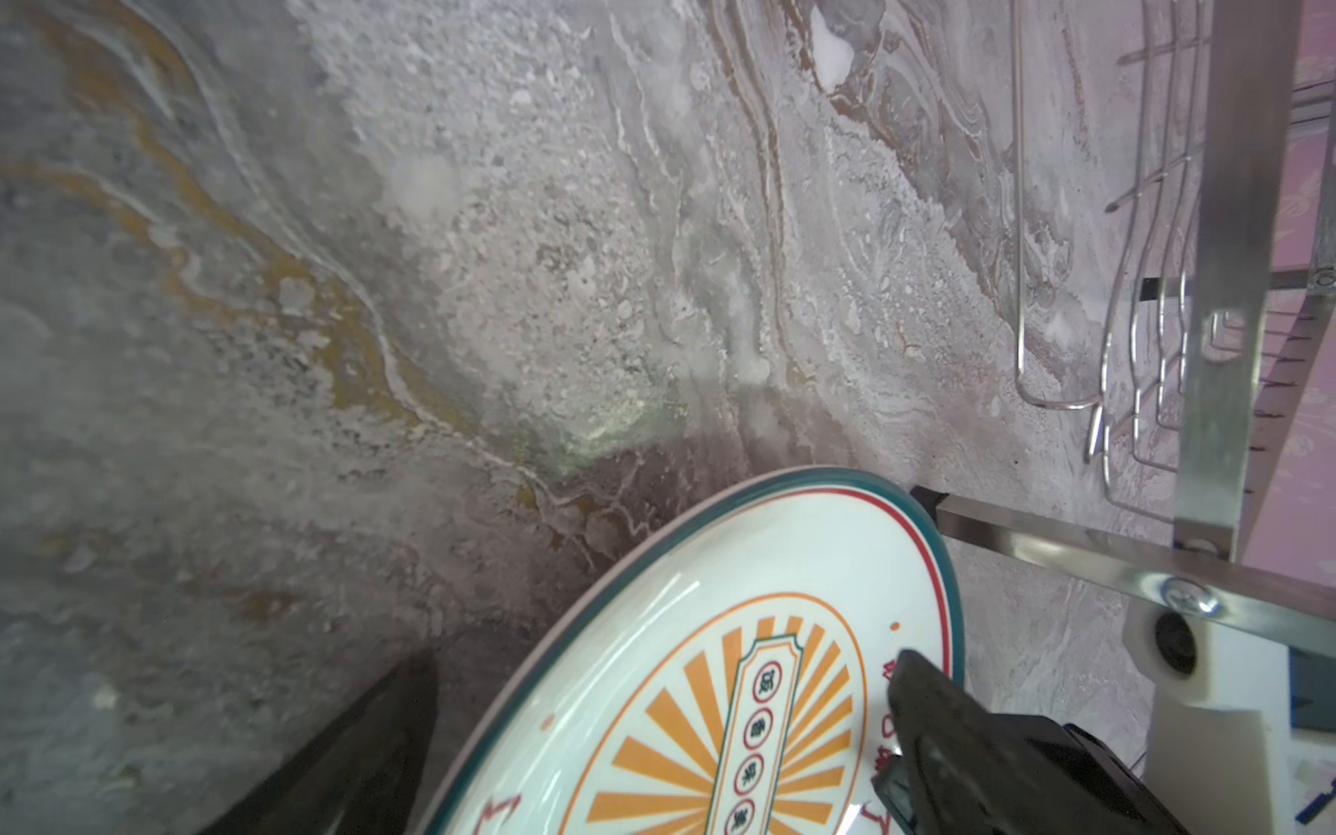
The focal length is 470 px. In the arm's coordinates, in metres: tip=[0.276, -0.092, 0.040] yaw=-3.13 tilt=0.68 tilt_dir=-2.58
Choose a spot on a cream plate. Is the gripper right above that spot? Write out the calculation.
Cream plate: at (693, 708)
Going straight down, the gripper lands at: (634, 646)
Offset right in the picture ≈ 0.022 m
Offset up in the picture ≈ -0.028 m
Picture right, in the arm's axes = (cos(yaw), sin(yaw)) = (cos(-3.13), sin(-3.13)) = (-1.000, -0.012)
Picture up, in the arm's axes = (-sin(yaw), cos(yaw)) = (0.012, -1.000)
Move = offset right · picture right + offset up · picture up = 0.022 · (-1.000, -0.012) + (-0.028) · (0.012, -1.000) = (-0.022, 0.028) m
Target = tip + move = (0.276, -0.092) + (-0.022, 0.028) = (0.254, -0.064) m
Distance to move = √((-0.022)² + 0.028²) = 0.036 m
Lined up (within 0.02 m)? 0.036 ≥ 0.02, so no
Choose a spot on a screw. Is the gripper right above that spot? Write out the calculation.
Screw: at (1185, 595)
Going straight down, the gripper lands at: (634, 646)
Offset right in the picture ≈ 0.136 m
Offset up in the picture ≈ -0.002 m
Picture right, in the arm's axes = (cos(yaw), sin(yaw)) = (cos(-3.13), sin(-3.13)) = (-1.000, -0.012)
Picture up, in the arm's axes = (-sin(yaw), cos(yaw)) = (0.012, -1.000)
Move = offset right · picture right + offset up · picture up = 0.136 · (-1.000, -0.012) + (-0.002) · (0.012, -1.000) = (-0.136, 0.000) m
Target = tip + move = (0.276, -0.092) + (-0.136, 0.000) = (0.140, -0.092) m
Distance to move = √((-0.136)² + 0.000²) = 0.136 m
Lined up (within 0.02 m)? 0.136 ≥ 0.02, so no
